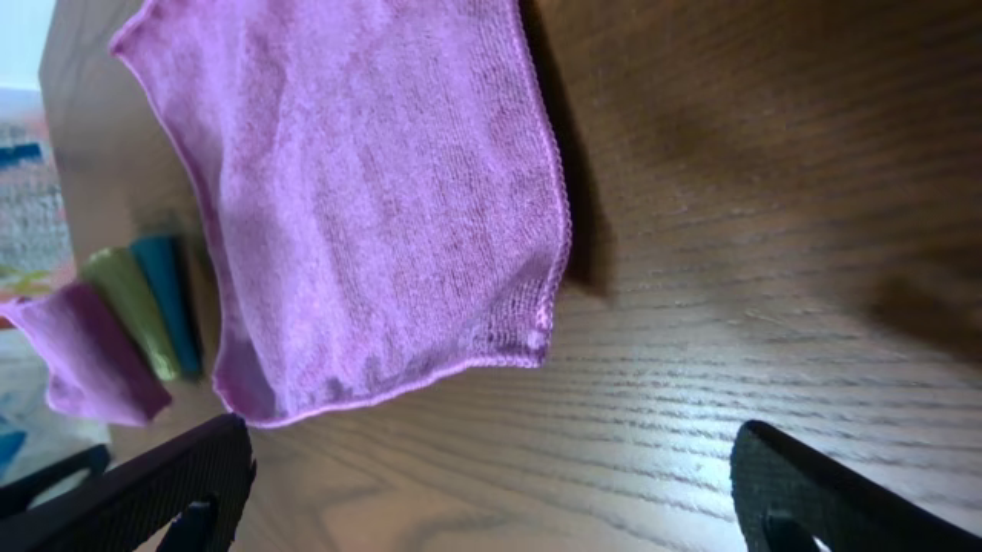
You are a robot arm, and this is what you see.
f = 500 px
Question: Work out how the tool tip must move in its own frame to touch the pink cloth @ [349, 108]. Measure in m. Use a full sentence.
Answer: To touch the pink cloth @ [349, 108], the robot must shift its gripper 0.064 m to the left, 0.046 m up and 0.166 m forward.

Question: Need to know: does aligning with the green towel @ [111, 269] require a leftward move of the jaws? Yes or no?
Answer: Yes.

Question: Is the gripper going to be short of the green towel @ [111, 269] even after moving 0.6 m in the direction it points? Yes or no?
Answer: No.

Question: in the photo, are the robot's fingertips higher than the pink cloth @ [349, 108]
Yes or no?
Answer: No.

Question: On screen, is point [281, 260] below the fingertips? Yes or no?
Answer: No.

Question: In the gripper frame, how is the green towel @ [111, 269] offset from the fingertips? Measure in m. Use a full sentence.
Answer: Move the gripper 0.304 m to the left, 0.090 m down and 0.288 m forward.

